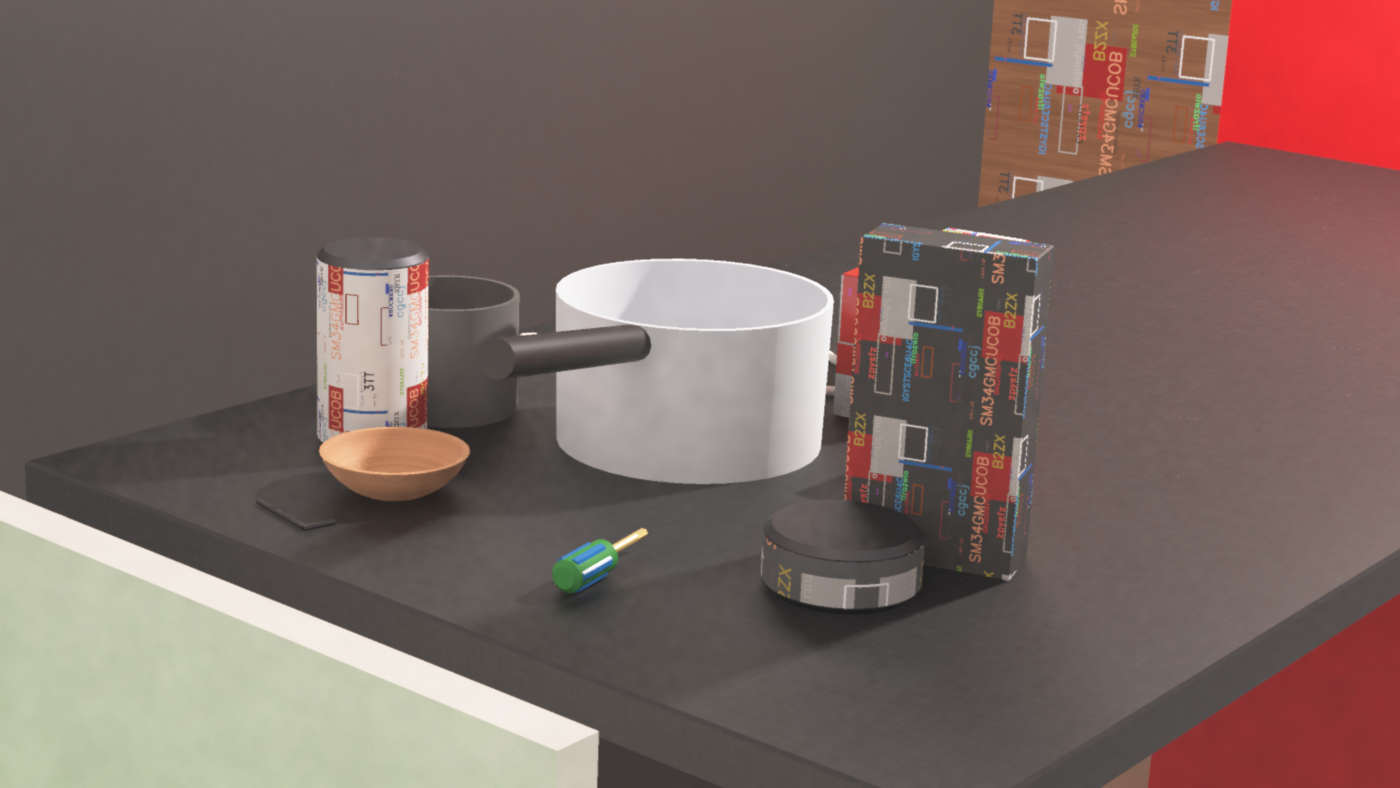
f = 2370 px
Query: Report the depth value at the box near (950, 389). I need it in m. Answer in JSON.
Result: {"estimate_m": 1.26}
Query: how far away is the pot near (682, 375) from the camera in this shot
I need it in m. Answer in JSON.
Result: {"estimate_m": 1.38}
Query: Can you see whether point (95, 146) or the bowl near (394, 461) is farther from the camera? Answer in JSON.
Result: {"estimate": "point (95, 146)"}
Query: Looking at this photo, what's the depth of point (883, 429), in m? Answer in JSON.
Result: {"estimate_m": 1.28}
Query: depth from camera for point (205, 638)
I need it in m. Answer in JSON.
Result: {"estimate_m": 0.87}
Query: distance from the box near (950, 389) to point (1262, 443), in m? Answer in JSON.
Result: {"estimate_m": 0.35}
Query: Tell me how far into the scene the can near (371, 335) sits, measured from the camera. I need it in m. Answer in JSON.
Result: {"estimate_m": 1.40}
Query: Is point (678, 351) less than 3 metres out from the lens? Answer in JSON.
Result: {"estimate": true}
